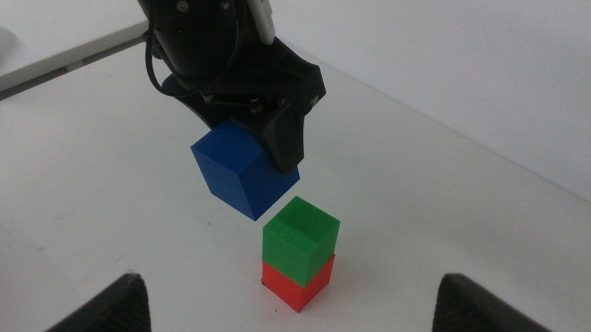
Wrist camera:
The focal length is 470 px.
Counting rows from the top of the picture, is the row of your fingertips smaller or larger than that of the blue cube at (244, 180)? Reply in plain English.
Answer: The row number is larger for the fingertips.
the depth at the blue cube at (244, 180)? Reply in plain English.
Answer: That's 29.8 cm.
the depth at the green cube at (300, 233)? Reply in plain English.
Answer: That's 41.2 cm.
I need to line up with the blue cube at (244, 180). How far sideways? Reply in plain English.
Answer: Around 2.2 cm left.
